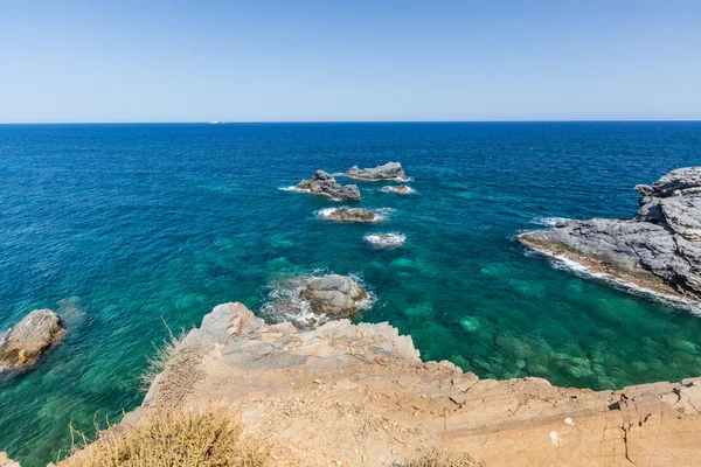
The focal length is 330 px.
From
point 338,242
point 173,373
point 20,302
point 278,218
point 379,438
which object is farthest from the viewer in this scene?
point 278,218

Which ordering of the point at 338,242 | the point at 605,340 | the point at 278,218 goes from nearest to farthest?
the point at 605,340 → the point at 338,242 → the point at 278,218

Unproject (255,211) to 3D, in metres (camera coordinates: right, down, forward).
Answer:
(-19.05, -4.32, 66.12)

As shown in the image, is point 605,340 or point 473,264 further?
point 473,264

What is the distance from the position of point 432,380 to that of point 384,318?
1408 centimetres

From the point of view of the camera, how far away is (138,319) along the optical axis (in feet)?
113

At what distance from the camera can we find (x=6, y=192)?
75500 millimetres

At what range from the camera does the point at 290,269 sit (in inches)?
1713

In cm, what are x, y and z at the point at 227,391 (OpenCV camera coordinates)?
(-733, 942, 1966)

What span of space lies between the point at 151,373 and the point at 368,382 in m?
19.4

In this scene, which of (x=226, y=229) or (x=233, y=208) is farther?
(x=233, y=208)

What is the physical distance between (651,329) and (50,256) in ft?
239

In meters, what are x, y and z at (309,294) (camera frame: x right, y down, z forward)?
(-4.65, 6.87, 37.03)

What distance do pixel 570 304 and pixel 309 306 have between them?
28.6 metres

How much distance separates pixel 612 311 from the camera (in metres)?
34.8

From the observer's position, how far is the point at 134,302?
36.8 metres

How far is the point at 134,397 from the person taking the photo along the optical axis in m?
26.0

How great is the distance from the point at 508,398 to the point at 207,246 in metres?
45.2

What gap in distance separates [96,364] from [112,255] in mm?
23087

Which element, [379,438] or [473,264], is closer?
[379,438]

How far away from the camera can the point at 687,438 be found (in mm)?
13711

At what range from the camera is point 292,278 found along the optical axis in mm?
41281

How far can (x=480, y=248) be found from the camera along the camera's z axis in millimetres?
49594
